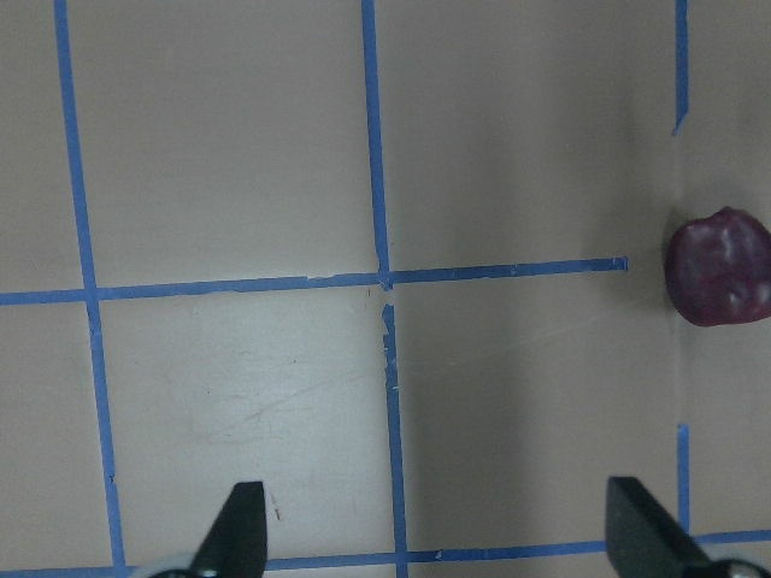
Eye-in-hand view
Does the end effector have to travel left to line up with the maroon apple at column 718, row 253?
Nope
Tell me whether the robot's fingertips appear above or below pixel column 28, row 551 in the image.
Above
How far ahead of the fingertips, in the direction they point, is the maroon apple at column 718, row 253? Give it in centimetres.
25.0
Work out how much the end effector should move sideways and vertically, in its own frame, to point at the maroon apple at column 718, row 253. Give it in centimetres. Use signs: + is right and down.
(22.2, -5.7)
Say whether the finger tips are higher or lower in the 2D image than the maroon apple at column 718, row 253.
Lower
